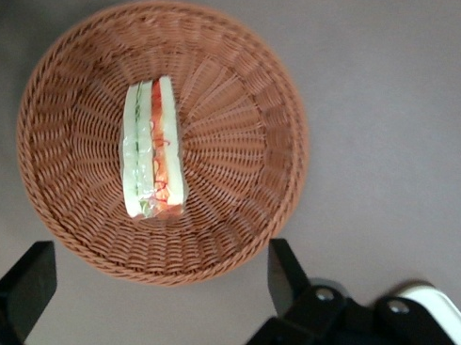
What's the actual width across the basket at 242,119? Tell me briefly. roughly 28.8cm
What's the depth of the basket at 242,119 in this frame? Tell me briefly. Depth: 39.6cm.
